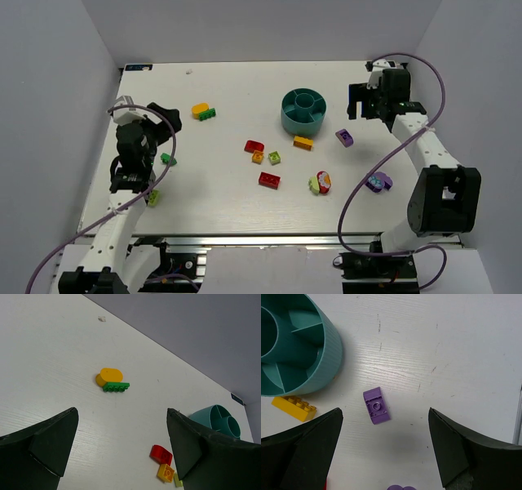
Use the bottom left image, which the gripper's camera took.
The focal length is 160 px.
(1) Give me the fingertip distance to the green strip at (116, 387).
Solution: 9.8 inches
